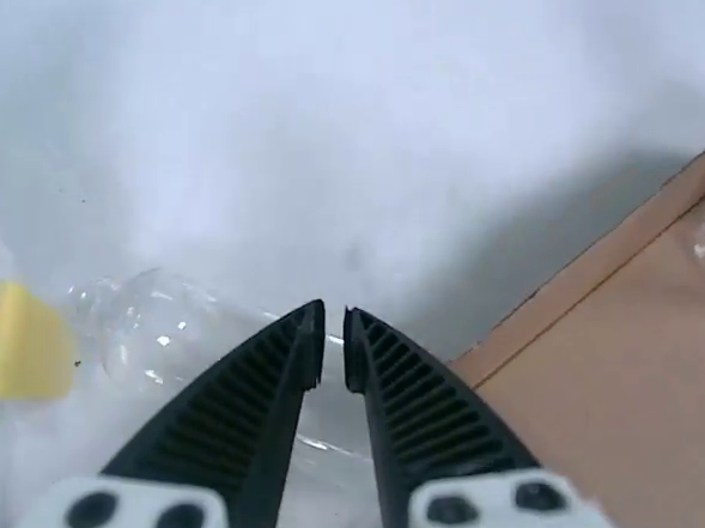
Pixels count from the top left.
1. Let me know the depth of the cardboard box at (618, 374).
a: 167 mm
b: 438 mm
c: 270 mm
a
2. The surface at (387, 349) is how far from the cardboard box at (618, 374)?
a: 11 mm
b: 88 mm
c: 22 mm
d: 44 mm
b
3. Camera-to-surface at (387, 349) range?
a: 261 mm
b: 124 mm
b
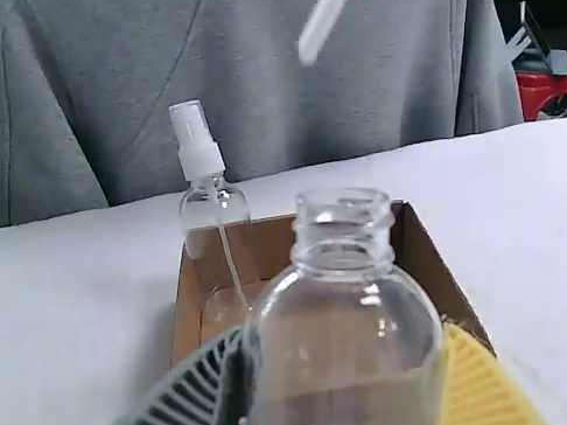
4. Let me know the depth of the surface at (116, 270).
a: 721 mm
b: 450 mm
b
5. The surface at (116, 270) is how far from the surface at (477, 201)?
a: 152 mm
b: 222 mm
c: 323 mm
c
6. Camera-to-surface at (477, 201) range?
a: 240 mm
b: 122 mm
c: 473 mm
d: 932 mm
c
